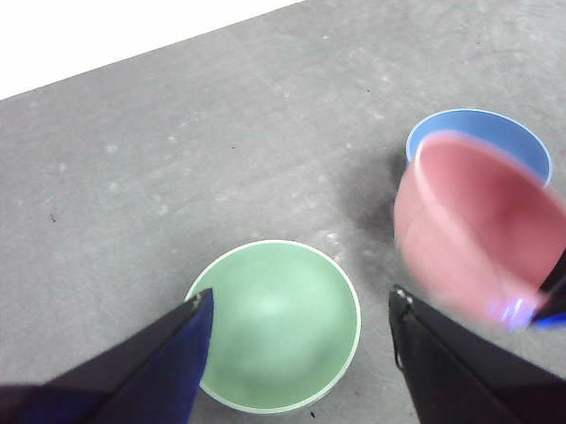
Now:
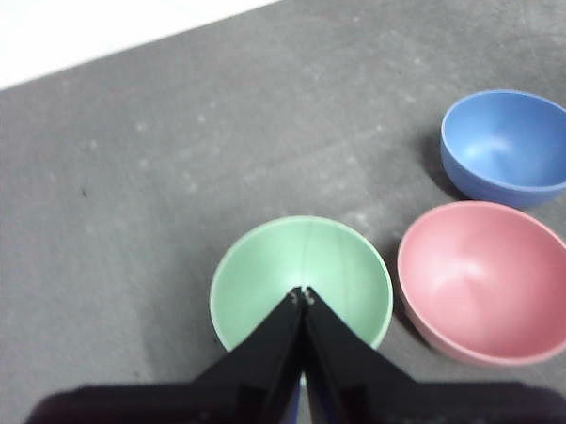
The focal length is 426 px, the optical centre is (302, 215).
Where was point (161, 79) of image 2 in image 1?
[131, 99]
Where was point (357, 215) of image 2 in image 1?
[328, 235]
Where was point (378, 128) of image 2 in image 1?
[347, 145]
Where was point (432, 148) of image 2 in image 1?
[401, 164]
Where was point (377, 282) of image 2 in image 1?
[345, 304]
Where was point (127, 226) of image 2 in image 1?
[97, 251]
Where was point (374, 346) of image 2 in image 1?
[343, 370]
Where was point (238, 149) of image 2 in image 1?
[209, 169]
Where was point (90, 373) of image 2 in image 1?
hidden
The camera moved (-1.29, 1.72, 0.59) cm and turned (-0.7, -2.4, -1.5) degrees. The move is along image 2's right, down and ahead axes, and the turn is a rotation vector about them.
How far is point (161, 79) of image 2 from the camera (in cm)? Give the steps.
Match in image 1: (131, 99)
Lens distortion: small
Corrected for the turn = (131, 99) rotated by (0.7, 2.4, 1.5) degrees = (154, 91)
Shift in y = 91 - 79 = 12 px
Pixels from centre = 91 - 215 = -124 px
Depth = (focal length * move down - pixels from centre * move ahead) / shift = (426 * 1.72 - (-124) * 0.59) / 12 = (732.72 - (-73.16)) / 12 = 805.88 / 12 = 67.2 cm
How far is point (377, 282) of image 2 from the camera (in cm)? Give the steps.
Match in image 1: (345, 304)
Lens distortion: small
Corrected for the turn = (345, 304) rotated by (0.7, 2.4, 1.5) degrees = (361, 300)
Shift in y = 300 - 282 = 18 px
Pixels from centre = 300 - 215 = 85 px
Depth = (focal length * move down - pixels from centre * move ahead) / shift = (426 * 1.72 - 85 * 0.59) / 18 = (732.72 - 50.15) / 18 = 682.57 / 18 = 37.9 cm
